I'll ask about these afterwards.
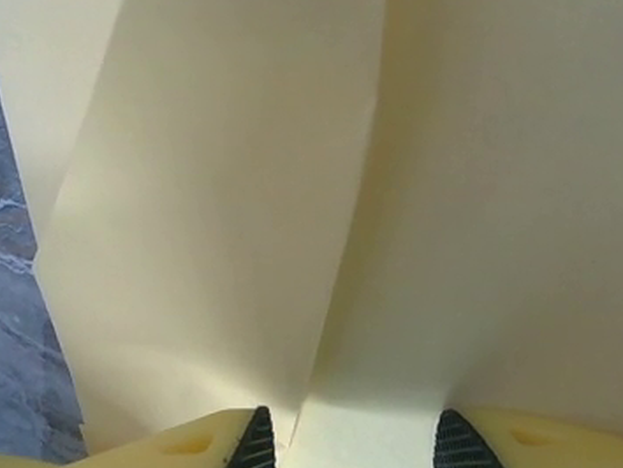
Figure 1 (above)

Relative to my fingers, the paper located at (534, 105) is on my right.
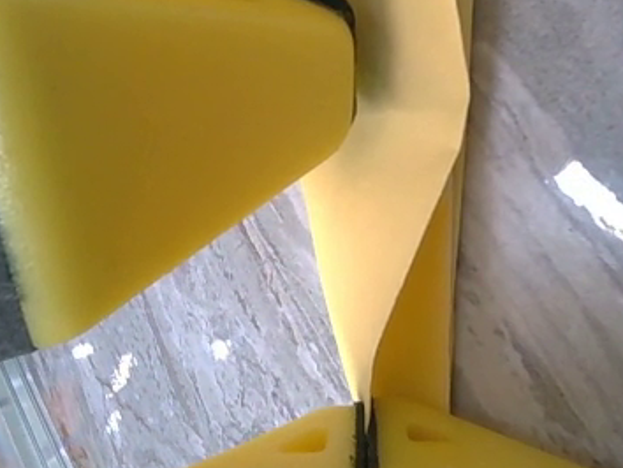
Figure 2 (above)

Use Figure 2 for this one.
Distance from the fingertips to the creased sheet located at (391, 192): 1.4 inches.
